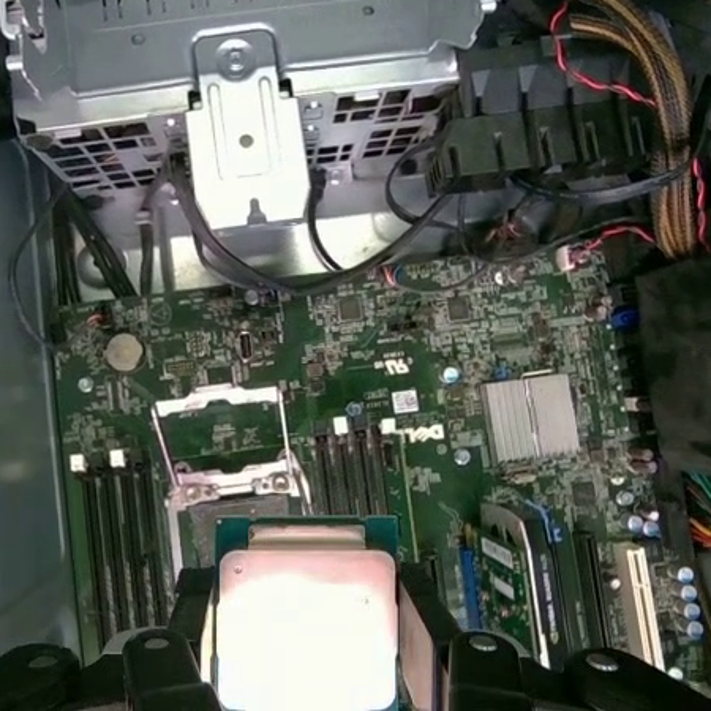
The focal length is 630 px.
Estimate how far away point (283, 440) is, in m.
0.333
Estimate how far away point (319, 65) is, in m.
0.268
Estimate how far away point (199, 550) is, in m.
0.326
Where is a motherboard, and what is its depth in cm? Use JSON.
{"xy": [465, 411], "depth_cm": 33.4}
